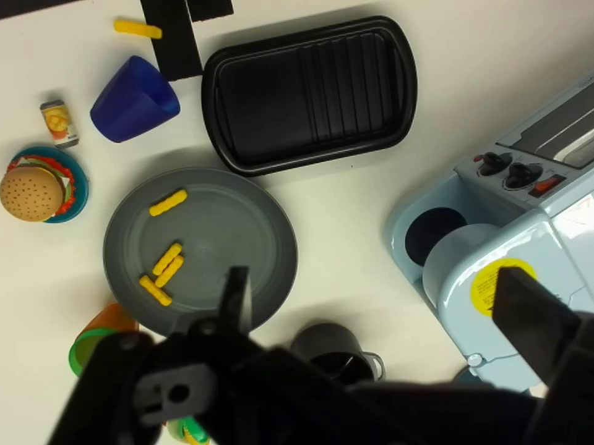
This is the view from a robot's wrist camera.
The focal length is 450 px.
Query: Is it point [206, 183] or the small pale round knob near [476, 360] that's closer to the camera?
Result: small pale round knob near [476, 360]
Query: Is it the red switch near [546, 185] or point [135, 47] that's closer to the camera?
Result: red switch near [546, 185]
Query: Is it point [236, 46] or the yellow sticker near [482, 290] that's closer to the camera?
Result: yellow sticker near [482, 290]
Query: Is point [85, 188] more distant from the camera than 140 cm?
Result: No
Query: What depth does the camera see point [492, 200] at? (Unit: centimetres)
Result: 51.0
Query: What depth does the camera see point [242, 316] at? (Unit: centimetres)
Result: 12.9
